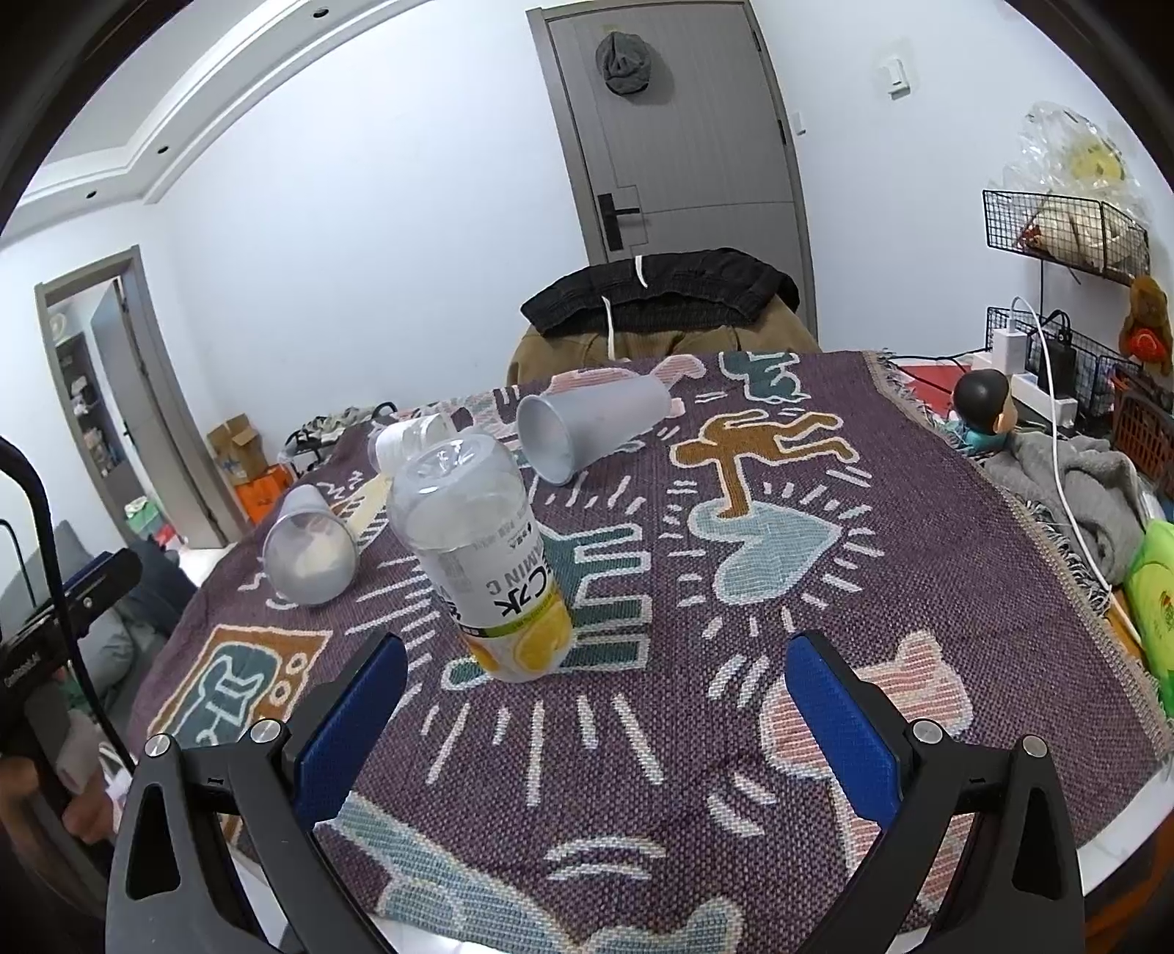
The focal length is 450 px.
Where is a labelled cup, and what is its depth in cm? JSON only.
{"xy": [572, 428], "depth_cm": 37.0}
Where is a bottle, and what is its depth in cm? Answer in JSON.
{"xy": [458, 505], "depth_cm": 18.2}
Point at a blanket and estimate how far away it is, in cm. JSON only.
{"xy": [642, 800], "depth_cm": 16.8}
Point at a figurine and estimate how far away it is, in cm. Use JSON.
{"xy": [976, 392], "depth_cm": 27.4}
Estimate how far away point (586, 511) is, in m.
0.368
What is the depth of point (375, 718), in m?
0.085
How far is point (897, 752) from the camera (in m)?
0.055
